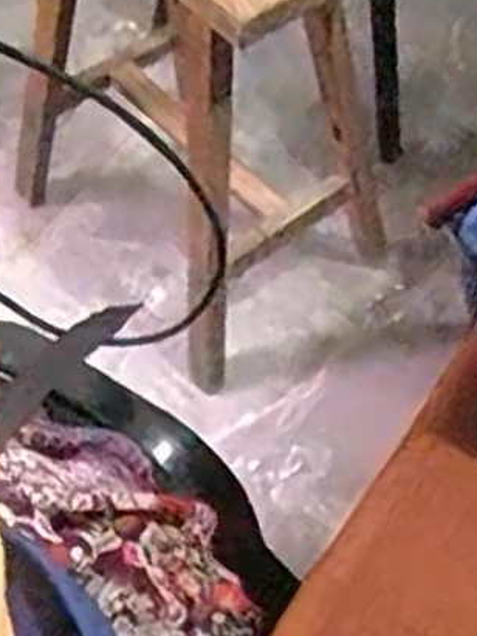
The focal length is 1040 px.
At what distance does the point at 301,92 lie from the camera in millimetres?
1472

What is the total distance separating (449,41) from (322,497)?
97.3 cm

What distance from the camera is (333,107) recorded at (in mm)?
1143

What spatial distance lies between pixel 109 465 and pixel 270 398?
0.669 m

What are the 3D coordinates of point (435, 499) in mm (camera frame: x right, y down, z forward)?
(86, 79, 463)

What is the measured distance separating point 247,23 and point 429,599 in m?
0.565

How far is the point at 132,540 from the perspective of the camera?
569 millimetres

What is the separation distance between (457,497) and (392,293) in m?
0.924

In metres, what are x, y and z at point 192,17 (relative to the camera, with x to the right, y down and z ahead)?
(-0.042, -0.278, 0.948)

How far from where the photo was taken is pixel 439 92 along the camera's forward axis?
1.726 meters

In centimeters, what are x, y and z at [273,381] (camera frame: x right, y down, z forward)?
(4.1, 7.6, 126.3)

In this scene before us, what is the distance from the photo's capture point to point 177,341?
4.199 feet

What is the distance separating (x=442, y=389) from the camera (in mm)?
470

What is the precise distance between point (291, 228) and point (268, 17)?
0.387m

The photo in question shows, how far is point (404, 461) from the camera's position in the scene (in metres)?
0.468

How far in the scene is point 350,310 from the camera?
4.223 feet

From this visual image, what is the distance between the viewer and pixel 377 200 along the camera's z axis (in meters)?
1.335
